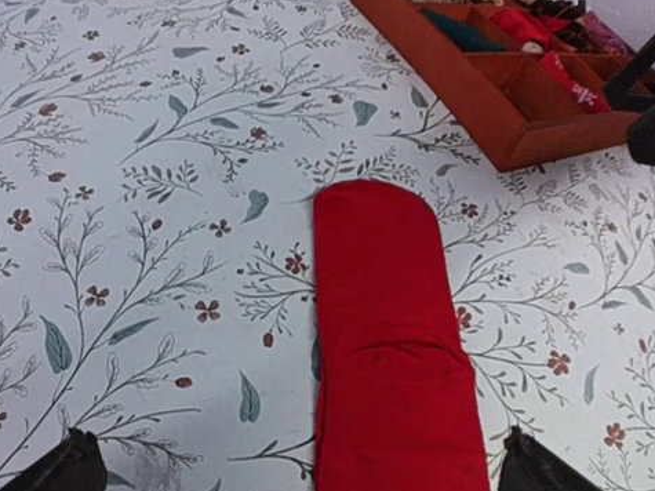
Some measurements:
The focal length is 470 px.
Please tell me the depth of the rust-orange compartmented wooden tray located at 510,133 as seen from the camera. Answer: I'd say 33.3 cm.
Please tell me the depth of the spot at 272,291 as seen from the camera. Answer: I'd say 25.9 cm.
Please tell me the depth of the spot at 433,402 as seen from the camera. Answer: I'd say 23.0 cm.
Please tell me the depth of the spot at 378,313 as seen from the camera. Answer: I'd say 25.5 cm.
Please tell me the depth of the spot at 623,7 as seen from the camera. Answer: I'd say 53.5 cm.
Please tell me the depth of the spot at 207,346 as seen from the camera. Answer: I'd say 23.3 cm.
